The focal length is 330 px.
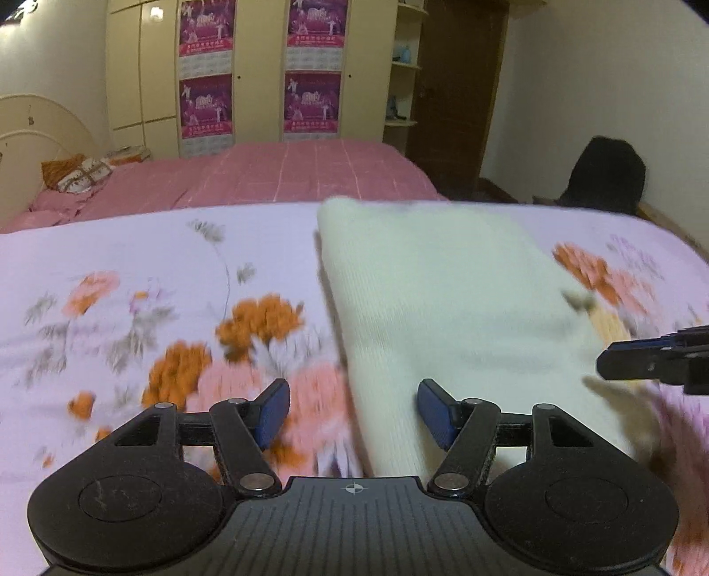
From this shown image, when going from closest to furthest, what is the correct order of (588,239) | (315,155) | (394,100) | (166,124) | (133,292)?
(133,292), (588,239), (315,155), (166,124), (394,100)

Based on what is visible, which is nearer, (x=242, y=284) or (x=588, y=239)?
(x=242, y=284)

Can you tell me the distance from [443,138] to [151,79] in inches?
97.24

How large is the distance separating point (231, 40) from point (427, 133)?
72.07 inches

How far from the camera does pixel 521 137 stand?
2.242 metres

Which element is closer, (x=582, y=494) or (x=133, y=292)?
(x=582, y=494)

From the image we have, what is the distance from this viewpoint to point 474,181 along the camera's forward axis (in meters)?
2.966

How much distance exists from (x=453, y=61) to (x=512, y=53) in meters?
0.578

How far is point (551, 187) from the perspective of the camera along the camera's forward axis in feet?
6.745

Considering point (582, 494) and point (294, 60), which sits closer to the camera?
point (582, 494)

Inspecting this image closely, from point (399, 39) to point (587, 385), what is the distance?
9.446ft

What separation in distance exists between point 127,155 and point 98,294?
2240 mm

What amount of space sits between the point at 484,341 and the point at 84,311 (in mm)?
296

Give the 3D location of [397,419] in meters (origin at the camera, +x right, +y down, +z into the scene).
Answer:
(0.020, 0.049, 0.140)

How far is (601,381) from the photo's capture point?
0.584ft

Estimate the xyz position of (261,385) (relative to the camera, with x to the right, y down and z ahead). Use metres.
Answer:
(-0.051, 0.043, 0.176)

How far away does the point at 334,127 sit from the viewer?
208.4 cm

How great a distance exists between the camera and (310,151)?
1453 millimetres

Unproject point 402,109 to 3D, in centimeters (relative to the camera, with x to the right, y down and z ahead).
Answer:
(43.3, -169.3, 240.1)

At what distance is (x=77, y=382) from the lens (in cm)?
15.5

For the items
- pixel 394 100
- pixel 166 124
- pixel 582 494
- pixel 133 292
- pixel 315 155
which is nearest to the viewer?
pixel 582 494

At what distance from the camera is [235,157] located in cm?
136.4

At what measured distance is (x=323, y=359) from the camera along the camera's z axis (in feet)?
0.639
